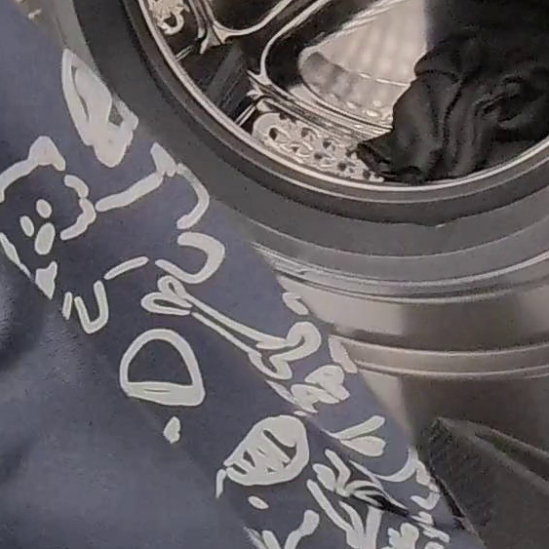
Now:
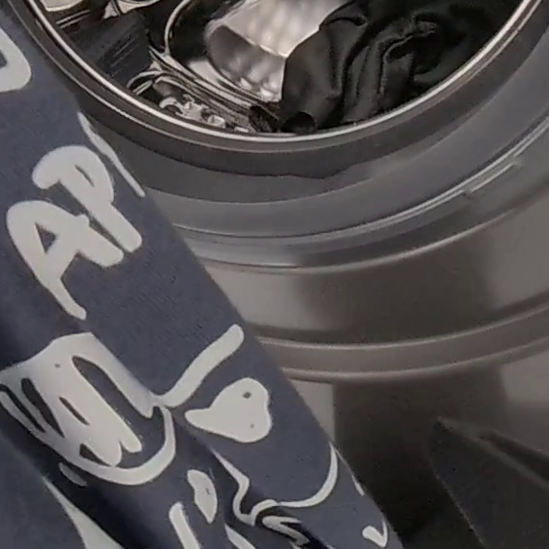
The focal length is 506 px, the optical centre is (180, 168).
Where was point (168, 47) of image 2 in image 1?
[264, 69]
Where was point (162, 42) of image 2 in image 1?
[258, 65]
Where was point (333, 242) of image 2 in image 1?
[441, 286]
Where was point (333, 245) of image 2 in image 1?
[441, 288]
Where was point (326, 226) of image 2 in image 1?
[447, 273]
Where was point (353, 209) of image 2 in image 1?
[468, 262]
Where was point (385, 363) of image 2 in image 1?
[484, 364]
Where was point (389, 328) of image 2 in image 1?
[488, 340]
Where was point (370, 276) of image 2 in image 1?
[477, 306]
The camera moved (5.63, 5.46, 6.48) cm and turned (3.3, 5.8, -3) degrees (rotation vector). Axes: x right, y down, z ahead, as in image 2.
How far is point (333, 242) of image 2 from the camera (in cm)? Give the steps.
Match in image 1: (441, 286)
Lens distortion: too large to triangulate
Depth: about 19.5 cm
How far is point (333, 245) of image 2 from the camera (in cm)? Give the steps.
Match in image 1: (441, 288)
Lens distortion: too large to triangulate
Depth: about 19.5 cm
